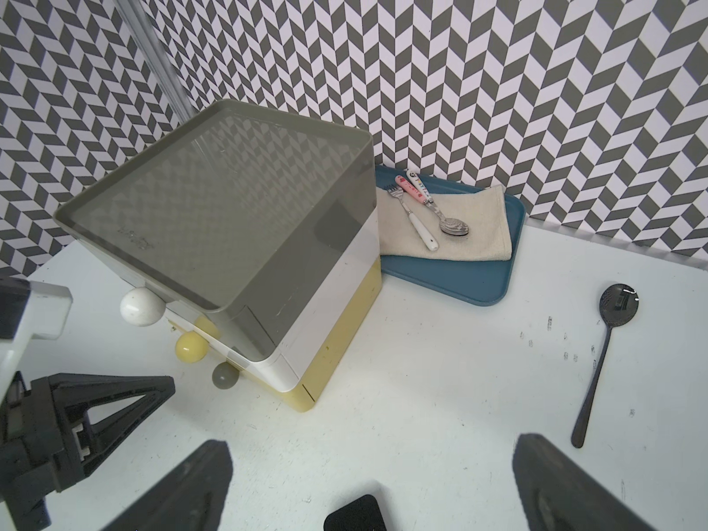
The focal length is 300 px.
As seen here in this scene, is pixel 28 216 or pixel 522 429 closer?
pixel 522 429

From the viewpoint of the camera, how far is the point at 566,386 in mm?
344

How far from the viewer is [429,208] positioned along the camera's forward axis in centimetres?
50.8

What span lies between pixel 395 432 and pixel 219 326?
23.4cm

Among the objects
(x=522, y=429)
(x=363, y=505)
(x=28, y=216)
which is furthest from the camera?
(x=28, y=216)

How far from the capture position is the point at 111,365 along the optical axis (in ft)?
1.30

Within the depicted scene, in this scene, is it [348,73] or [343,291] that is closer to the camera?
[343,291]

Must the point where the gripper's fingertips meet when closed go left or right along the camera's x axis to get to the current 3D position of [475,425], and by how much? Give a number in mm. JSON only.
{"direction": "right", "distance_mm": 131}

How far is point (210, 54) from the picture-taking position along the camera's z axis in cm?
57.1

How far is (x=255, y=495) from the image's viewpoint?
0.30 metres

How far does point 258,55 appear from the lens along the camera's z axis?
1.736 feet

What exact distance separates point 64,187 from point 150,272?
0.59 metres

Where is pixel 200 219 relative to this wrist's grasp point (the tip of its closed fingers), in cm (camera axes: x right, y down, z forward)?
(-12.2, -8.7, 13.7)

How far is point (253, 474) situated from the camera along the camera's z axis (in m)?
0.31

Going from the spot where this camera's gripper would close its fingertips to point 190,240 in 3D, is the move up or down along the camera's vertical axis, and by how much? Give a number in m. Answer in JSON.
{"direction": "up", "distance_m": 0.071}

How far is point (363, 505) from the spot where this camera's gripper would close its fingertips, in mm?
248

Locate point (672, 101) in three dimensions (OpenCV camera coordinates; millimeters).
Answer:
(351, -169, 336)

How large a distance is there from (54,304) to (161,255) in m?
0.07

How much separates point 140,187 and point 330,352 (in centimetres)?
23.8

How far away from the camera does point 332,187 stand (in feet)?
0.76

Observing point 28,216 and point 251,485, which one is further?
point 28,216

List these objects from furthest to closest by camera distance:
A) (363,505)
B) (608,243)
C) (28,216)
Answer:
(28,216), (608,243), (363,505)

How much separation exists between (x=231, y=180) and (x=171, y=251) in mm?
76

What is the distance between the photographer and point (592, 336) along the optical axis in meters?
0.38

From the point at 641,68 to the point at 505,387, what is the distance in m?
0.36

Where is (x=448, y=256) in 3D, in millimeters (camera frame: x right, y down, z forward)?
(143, -11, 450)

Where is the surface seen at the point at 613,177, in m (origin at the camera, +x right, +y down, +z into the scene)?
(0.353, -0.112, 0.411)
